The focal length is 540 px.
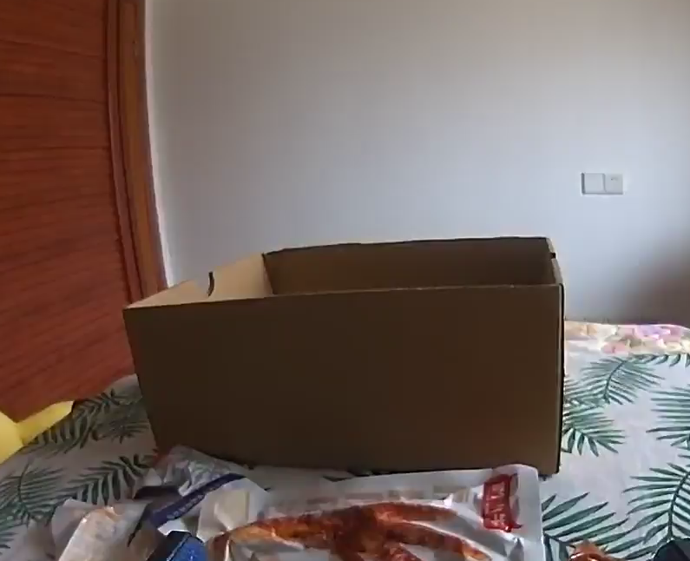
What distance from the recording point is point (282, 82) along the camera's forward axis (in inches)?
86.93

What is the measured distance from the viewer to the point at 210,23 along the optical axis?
7.339 feet

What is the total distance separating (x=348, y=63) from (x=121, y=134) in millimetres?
1111

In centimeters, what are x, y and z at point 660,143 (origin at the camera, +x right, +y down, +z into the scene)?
(124.1, -61.6, 186.2)

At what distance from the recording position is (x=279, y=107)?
2232 mm

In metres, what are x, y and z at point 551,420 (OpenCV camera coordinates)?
(0.121, 0.081, 0.290)

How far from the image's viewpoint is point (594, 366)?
0.468 metres

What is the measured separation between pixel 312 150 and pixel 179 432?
1.963 m

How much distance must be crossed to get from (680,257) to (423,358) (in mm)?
2101

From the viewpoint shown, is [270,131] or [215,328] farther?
[270,131]

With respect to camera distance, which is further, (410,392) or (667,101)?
(667,101)

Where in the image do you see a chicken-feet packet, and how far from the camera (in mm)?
(376,531), 212 mm

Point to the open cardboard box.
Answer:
(350, 372)

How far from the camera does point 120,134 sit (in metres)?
1.334

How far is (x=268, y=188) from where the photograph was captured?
2311 millimetres

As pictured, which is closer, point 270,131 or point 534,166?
point 534,166

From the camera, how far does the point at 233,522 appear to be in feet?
0.816

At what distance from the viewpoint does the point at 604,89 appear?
6.194 ft

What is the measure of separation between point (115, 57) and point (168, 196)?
3.858 ft

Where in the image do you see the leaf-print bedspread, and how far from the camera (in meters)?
(660,503), 0.247 meters
